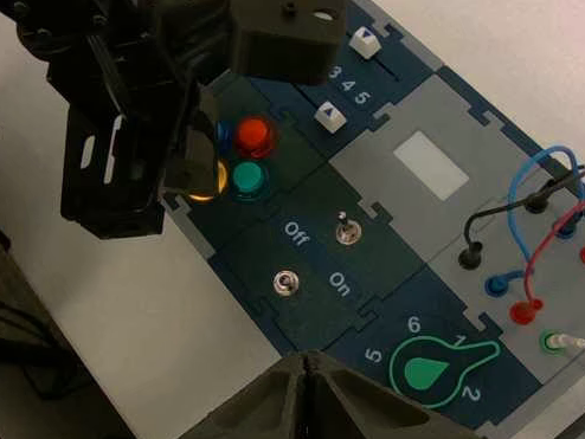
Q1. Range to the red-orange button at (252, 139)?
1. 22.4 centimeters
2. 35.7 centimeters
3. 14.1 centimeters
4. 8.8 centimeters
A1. 2.

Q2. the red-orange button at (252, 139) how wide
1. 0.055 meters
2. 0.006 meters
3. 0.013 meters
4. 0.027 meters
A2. 4.

